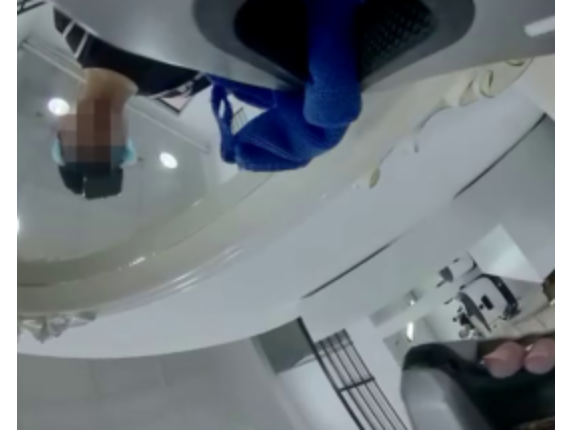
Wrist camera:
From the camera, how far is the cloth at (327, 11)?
6.8 centimetres.
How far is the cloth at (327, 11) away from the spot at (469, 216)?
112.0 centimetres.
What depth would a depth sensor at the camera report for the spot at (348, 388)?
309.0 centimetres.
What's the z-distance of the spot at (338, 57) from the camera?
7.2 centimetres.
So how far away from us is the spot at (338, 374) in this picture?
324.6 centimetres.
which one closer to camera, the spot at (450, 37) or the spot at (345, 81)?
The spot at (450, 37).
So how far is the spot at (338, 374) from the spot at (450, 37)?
447.4 centimetres.
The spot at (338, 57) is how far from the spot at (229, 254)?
18.4 centimetres.
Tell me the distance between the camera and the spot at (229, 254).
20.2 centimetres.
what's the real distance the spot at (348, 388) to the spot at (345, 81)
453.5 centimetres.
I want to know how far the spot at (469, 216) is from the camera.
76.2 centimetres.
